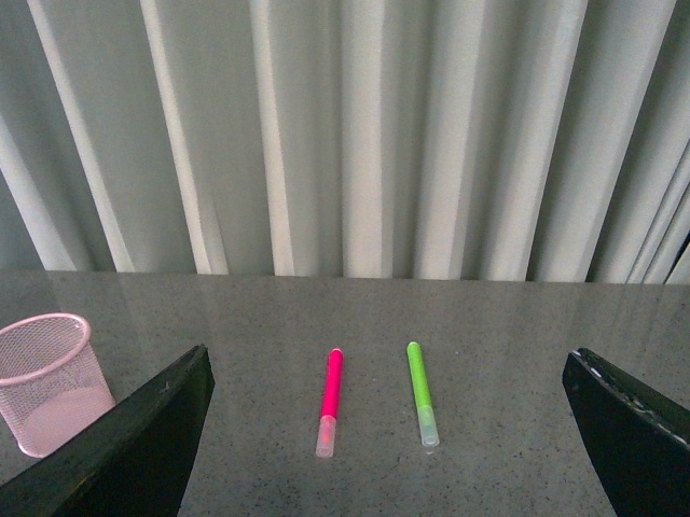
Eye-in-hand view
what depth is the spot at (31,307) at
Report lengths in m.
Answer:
About 0.602 metres from the camera.
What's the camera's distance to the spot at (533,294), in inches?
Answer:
That's 24.5 inches.
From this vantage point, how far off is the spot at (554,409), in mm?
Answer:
It's 425 millimetres away.
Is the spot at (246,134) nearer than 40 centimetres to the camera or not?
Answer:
No.
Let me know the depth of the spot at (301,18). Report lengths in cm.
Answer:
50.6 centimetres or so.
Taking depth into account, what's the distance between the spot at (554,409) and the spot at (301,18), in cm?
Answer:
The distance is about 51.6 centimetres.
